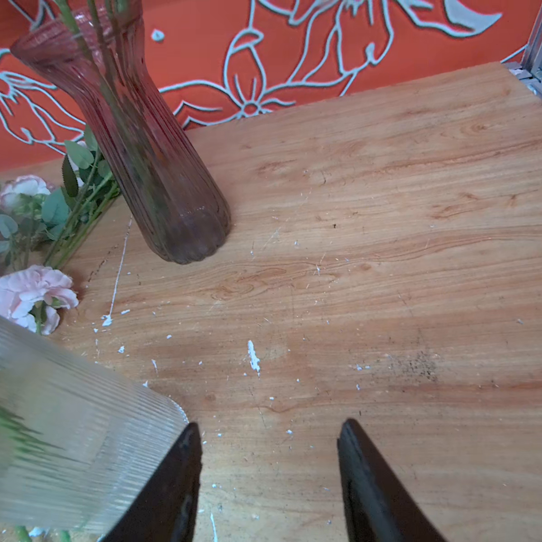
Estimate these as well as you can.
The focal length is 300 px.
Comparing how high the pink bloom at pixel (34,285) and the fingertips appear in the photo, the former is higher.
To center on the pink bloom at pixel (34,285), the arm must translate left.
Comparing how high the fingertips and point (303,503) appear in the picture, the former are higher.
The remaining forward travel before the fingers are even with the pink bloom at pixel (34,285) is 22 centimeters.
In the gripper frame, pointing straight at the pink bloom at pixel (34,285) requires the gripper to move down.
